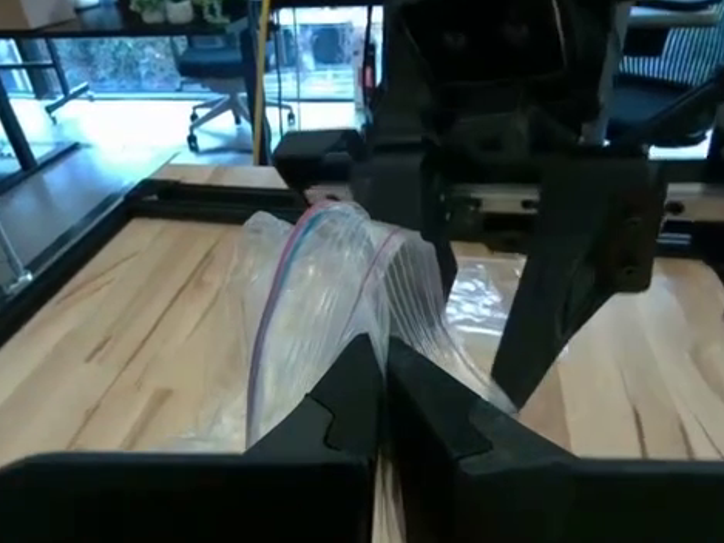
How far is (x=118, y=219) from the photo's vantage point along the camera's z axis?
2.186ft

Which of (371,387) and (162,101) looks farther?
(162,101)

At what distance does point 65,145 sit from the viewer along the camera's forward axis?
116.83 inches

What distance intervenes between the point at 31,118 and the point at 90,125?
47.2cm

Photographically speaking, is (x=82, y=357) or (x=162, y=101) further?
(x=162, y=101)

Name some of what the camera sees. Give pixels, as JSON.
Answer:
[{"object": "clear plastic zip bag", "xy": [320, 295]}]

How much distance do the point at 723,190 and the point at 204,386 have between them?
399mm

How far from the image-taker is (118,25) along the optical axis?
178.9 cm

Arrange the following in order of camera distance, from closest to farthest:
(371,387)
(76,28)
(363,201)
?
(371,387), (363,201), (76,28)

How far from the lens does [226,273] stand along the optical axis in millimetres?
577

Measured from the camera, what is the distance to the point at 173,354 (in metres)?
0.470

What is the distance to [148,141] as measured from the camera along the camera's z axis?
9.914 ft

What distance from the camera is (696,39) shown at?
1.148m

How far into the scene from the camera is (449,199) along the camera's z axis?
0.615 ft

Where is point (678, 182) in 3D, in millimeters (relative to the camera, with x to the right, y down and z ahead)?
(93, -26, 155)

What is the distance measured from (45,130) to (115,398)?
350.3 cm

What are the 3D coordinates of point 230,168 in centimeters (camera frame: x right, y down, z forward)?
(-21.5, -16.7, 80.3)

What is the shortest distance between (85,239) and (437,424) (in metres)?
0.657
